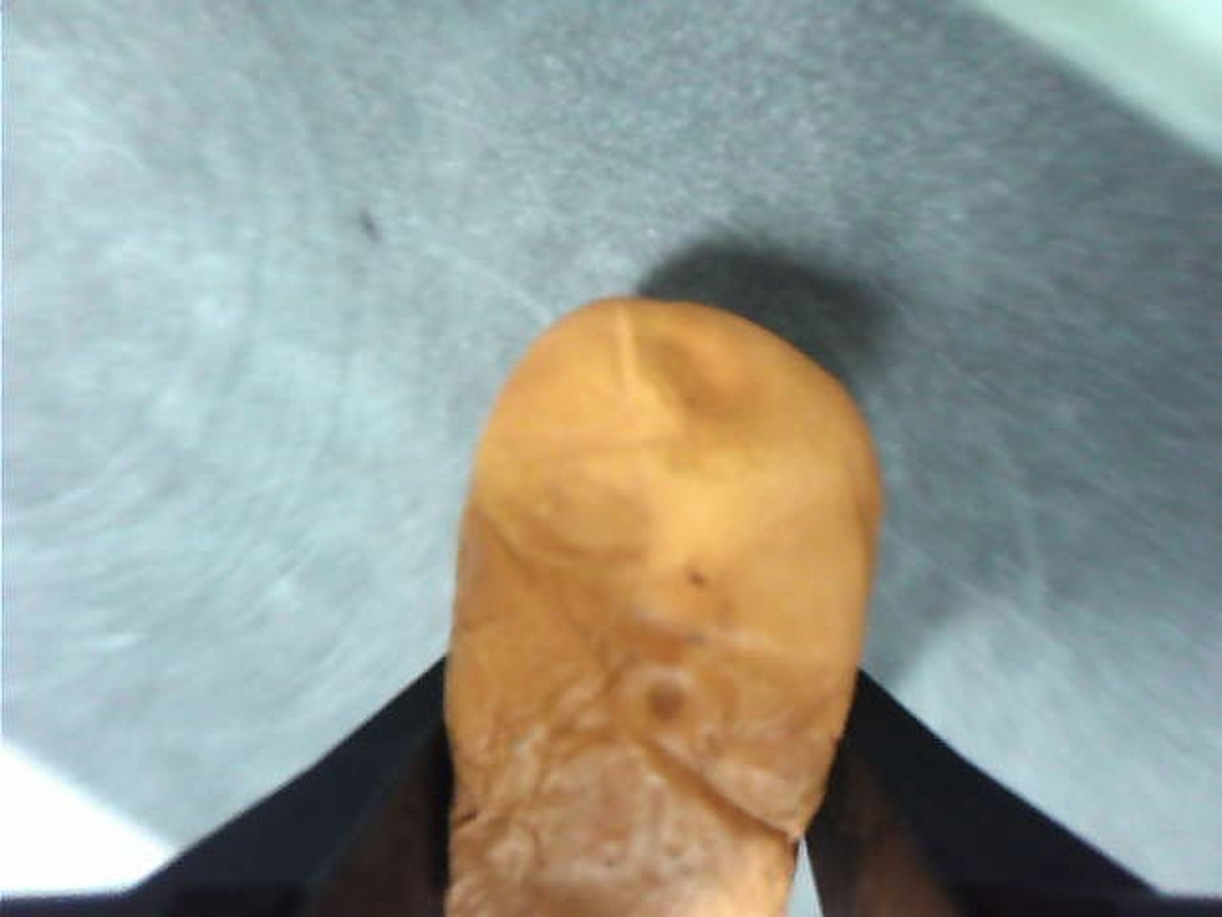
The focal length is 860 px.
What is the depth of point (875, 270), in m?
0.128
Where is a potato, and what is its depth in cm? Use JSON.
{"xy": [659, 631], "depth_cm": 9.2}
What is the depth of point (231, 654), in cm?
17.0
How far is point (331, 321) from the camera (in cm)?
14.7
